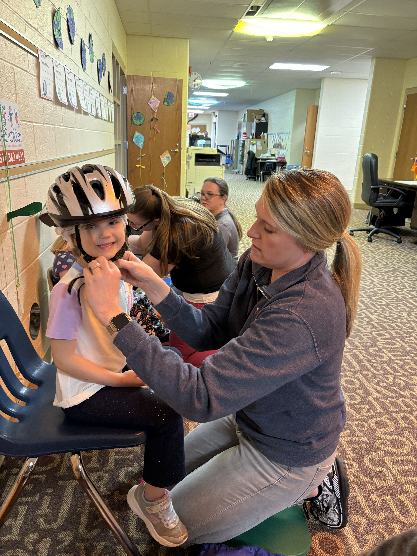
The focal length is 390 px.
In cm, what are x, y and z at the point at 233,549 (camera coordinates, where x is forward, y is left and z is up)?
(119, -8, -83)

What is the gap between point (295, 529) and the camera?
1327 millimetres

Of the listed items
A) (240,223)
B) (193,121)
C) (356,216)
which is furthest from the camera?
(193,121)

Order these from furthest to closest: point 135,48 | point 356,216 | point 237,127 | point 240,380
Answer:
point 237,127 → point 356,216 → point 135,48 → point 240,380

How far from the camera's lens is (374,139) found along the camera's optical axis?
8016 millimetres

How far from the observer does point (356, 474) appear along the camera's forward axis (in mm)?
1643

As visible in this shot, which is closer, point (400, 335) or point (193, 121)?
point (400, 335)

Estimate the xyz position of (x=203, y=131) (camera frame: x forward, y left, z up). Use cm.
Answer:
(2842, 36, 1064)

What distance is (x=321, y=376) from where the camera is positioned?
1.04 m

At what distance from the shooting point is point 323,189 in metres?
1.01

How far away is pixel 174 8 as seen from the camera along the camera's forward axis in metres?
5.01

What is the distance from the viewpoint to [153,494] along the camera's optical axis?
1.16 metres

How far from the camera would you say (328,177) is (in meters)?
1.04

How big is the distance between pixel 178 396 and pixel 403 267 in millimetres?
4405

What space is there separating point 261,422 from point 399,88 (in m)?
8.66

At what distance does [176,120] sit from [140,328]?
6.14m

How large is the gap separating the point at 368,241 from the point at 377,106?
3.60 metres

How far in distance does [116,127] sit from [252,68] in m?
4.85

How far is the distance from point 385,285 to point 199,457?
321cm

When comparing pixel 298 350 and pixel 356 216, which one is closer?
pixel 298 350

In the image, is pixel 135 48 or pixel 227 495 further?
pixel 135 48

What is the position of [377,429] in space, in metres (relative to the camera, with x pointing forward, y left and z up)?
(1.91, -0.83, -0.74)

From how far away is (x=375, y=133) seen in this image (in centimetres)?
797
